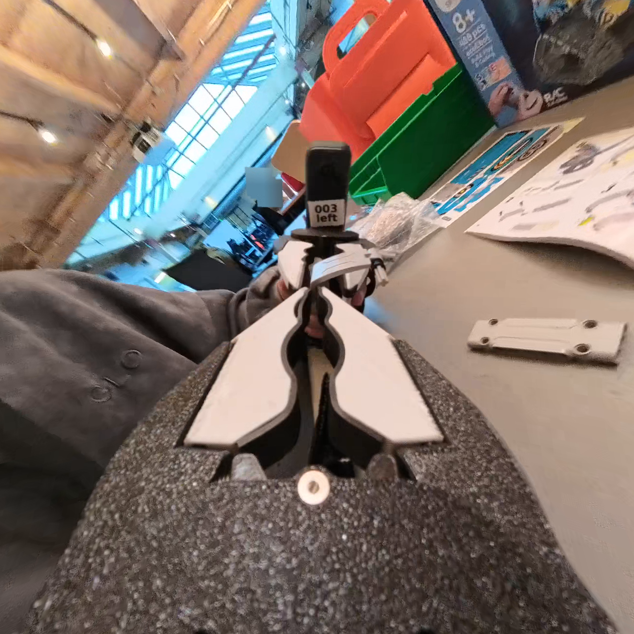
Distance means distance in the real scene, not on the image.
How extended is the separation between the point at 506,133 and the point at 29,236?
6312 mm

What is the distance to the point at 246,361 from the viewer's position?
86 millimetres

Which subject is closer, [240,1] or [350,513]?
[350,513]

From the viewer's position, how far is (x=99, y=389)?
0.264 metres

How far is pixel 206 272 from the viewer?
1362mm

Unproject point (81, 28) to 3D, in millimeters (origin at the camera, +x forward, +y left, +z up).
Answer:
(2772, 2462, 3006)

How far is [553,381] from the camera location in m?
0.143

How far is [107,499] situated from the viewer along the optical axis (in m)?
0.053

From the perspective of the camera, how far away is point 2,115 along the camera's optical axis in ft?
9.390

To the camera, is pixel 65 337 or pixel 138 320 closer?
pixel 65 337

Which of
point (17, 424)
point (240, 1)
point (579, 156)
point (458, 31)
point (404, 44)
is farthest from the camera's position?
point (240, 1)

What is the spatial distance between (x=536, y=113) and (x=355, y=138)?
378 mm

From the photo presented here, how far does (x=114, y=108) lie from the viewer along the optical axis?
3.695m

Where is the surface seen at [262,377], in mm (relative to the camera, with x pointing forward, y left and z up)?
(80, 17, -18)

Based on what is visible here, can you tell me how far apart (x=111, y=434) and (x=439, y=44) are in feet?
2.955

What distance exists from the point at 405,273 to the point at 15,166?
5.110 meters

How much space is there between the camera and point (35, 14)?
8.066 feet

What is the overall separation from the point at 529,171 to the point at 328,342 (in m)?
0.336

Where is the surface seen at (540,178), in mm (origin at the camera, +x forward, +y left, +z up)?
(261, -218, 136)

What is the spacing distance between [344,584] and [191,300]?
1.410 feet

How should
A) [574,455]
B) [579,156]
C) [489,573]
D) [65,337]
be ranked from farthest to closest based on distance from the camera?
[65,337], [579,156], [574,455], [489,573]

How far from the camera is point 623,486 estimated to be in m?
0.103

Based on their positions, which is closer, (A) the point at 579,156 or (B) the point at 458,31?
(A) the point at 579,156
